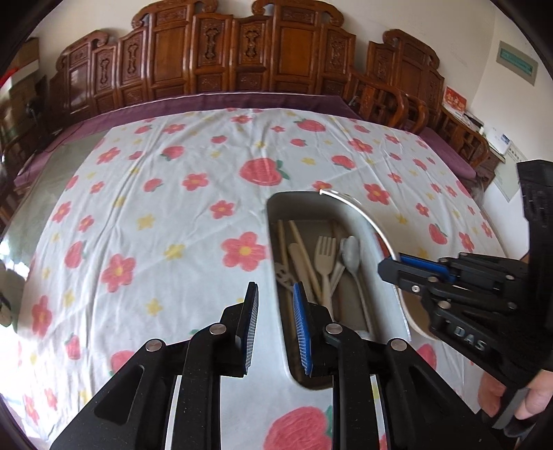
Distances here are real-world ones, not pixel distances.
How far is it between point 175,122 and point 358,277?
0.548m

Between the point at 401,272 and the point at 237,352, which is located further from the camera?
the point at 401,272

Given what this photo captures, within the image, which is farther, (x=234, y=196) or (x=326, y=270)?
(x=234, y=196)

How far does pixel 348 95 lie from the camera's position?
3.242 feet

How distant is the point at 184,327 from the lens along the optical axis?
7.62 inches

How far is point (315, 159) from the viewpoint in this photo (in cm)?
39.4

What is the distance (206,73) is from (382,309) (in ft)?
4.157

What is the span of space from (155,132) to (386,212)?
0.541 meters

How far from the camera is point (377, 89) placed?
723 mm

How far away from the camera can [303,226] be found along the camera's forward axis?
0.286 m

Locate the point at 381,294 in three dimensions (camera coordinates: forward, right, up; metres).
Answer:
(0.208, 0.116, -0.064)

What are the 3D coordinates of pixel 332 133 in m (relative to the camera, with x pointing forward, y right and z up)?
(0.478, 0.142, 0.255)

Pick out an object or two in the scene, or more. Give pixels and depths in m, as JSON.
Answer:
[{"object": "white tablecloth", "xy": [156, 208], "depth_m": 0.282}, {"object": "tray", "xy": [277, 208], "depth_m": 0.255}, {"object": "beige fork", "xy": [325, 256], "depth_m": 0.252}, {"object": "pale spoon", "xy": [352, 258], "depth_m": 0.242}]

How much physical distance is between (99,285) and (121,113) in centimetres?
111.2

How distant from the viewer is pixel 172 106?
78.7 centimetres

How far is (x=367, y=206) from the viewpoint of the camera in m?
0.330

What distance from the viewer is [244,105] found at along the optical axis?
807 millimetres

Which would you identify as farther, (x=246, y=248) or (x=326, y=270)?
(x=246, y=248)
